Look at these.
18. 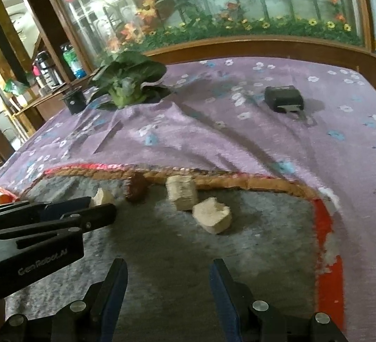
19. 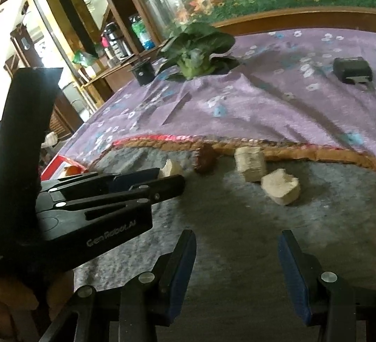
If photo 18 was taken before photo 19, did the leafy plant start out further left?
Yes
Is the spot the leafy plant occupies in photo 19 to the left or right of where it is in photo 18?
Right
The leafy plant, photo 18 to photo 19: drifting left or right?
Right
